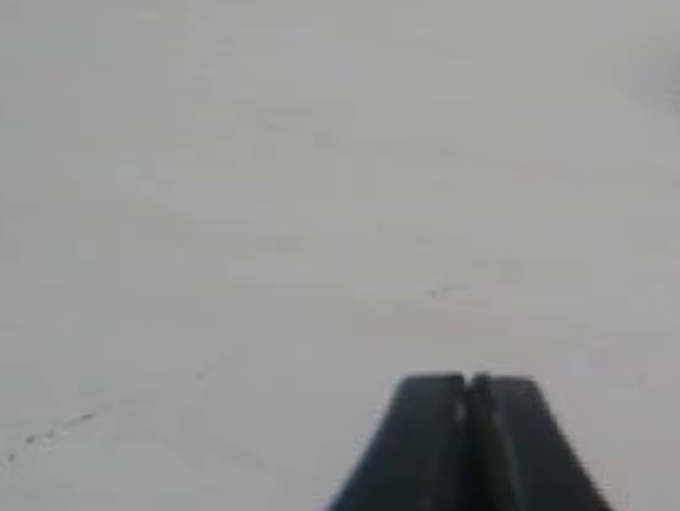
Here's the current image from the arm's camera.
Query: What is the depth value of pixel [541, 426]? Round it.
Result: about 11 cm
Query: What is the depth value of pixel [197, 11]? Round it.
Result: about 49 cm
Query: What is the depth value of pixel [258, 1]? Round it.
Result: about 50 cm
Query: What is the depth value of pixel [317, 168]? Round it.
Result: about 42 cm
